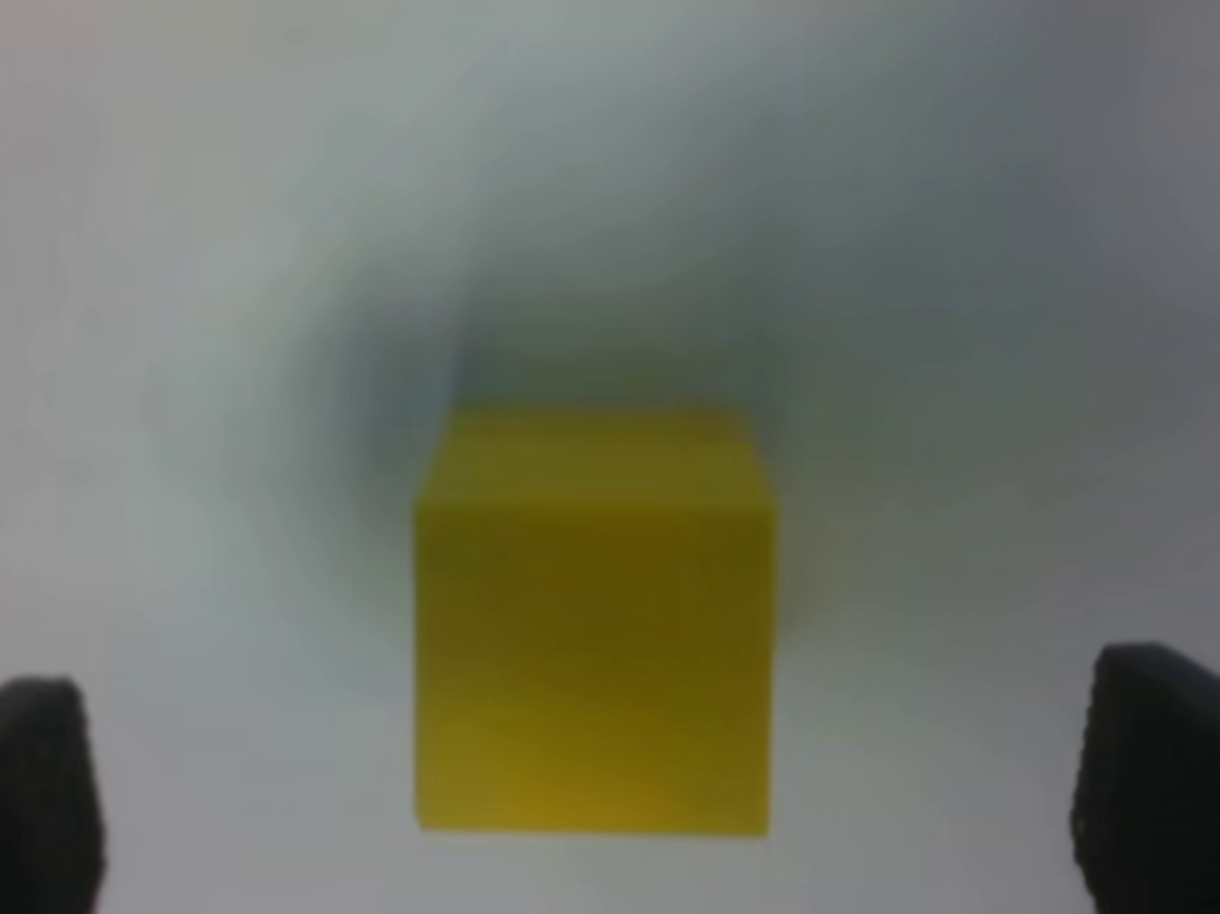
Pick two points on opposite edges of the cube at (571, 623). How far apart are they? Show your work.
Real size ~ 3.9 cm
Endpoints: (417, 623), (771, 623)
Size in pixels = 771 - 417 = 354 px
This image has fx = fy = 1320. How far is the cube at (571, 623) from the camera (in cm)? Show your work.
Distance from the camera = focal length * real size / size in pixels = 1320 * 3.9 / 354 = 14.5 cm
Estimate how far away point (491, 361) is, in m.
0.188
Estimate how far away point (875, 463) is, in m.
0.186
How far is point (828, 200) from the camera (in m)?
0.180
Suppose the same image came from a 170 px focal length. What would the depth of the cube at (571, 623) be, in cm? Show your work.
Distance from the camera = focal length * real size / size in pixels = 170 * 3.9 / 354 = 1.9 cm
